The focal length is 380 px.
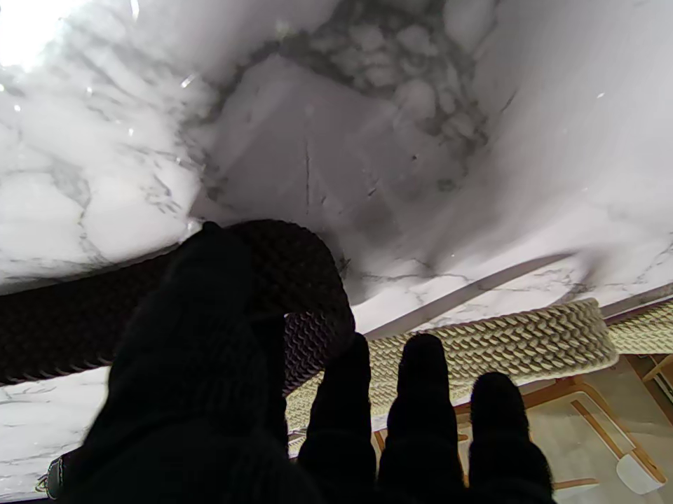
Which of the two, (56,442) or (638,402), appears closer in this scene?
(56,442)

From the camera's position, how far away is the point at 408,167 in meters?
0.12

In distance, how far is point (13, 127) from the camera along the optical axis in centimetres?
8.2

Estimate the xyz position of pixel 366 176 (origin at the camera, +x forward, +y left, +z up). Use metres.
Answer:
(0.117, -0.009, 0.023)

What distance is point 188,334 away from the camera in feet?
0.22

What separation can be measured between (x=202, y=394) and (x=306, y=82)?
0.226 ft

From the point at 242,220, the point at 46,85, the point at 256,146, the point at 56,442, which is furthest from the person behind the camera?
the point at 56,442

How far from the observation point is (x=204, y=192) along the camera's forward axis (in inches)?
4.27

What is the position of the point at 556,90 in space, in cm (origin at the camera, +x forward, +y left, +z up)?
(10.5, -5.9, 4.3)

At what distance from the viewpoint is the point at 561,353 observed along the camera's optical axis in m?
0.17

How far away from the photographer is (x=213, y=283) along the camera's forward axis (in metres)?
0.08

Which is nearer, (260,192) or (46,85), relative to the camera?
(46,85)

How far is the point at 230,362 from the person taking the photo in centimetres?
6.5

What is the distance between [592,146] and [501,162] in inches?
1.24

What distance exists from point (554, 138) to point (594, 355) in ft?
0.36

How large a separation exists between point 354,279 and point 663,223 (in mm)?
150

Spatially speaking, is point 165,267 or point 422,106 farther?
point 165,267

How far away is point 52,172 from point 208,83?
1.82 inches

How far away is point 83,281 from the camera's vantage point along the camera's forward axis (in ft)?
0.41

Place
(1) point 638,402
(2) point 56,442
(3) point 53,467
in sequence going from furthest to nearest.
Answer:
(1) point 638,402, (3) point 53,467, (2) point 56,442

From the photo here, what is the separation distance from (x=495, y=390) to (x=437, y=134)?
0.282 feet

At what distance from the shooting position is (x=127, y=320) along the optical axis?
0.12 metres

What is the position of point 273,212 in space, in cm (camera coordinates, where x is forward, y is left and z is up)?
(12.0, 2.0, 1.2)
